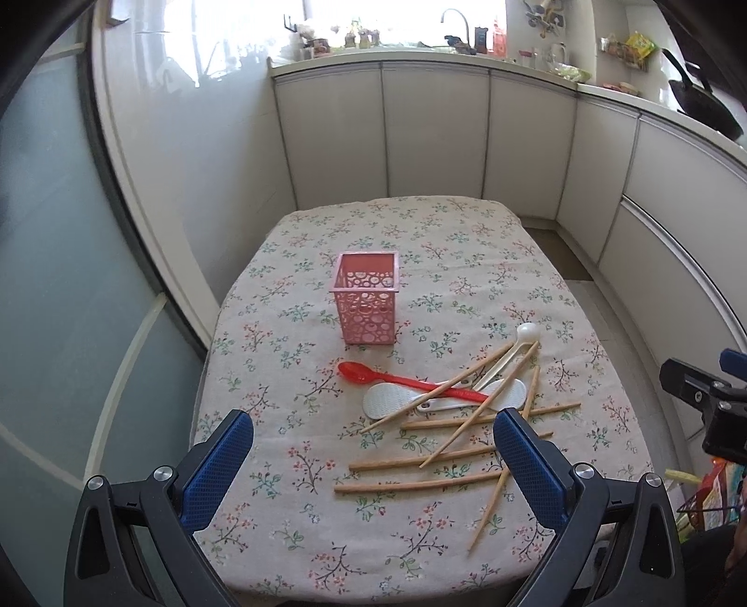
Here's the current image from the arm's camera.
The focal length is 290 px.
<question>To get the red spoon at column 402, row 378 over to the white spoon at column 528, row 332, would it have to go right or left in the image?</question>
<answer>right</answer>
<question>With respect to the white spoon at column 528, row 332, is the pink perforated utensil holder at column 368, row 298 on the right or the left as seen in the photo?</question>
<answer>left</answer>
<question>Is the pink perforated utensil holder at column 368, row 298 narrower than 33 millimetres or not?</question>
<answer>no</answer>
